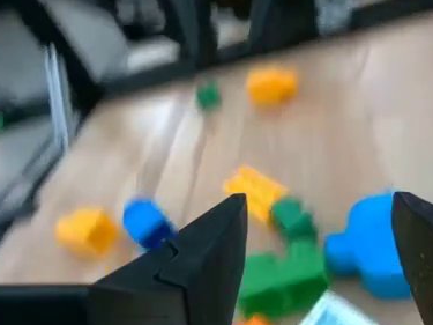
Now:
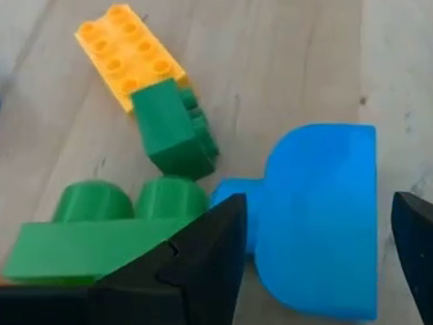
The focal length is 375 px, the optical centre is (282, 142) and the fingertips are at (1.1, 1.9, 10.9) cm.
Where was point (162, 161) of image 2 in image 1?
[291, 234]
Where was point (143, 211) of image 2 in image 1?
[290, 257]
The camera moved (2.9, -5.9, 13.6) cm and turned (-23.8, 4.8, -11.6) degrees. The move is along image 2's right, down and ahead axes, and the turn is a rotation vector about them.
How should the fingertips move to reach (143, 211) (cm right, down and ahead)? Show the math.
Same point in image 1: (290, 257)
Lens distortion: small
With the camera's turn undone = (290, 257) rotated by (23.8, -4.8, 11.6) degrees = (252, 95)
Parallax in y = 95 - 211 = -116 px
Pixels from centre = 95 - 142 = -47 px
Depth = (focal length * move down - pixels from centre * move ahead) / parallax = (375 * (-5.9) - (-47) * 13.6) / (-116) = (-2212.5 - (-639.2)) / (-116) = -1573.3 / (-116) = 13.6 cm
Right of the camera = (x - centre x) * depth / focal length = (143 - 282) * 13.6 / 375 = -5.0 cm
Down from the camera = (y - centre y) * depth / focal length = (211 - 142) * 13.6 / 375 = 2.5 cm
From the fingertips = (right, down, depth) - fingertips = (-5.0, 2.5, 13.6) - (1.1, 1.9, 10.9) = (-6.1, 0.6, 2.7) cm
Between the fingers? no
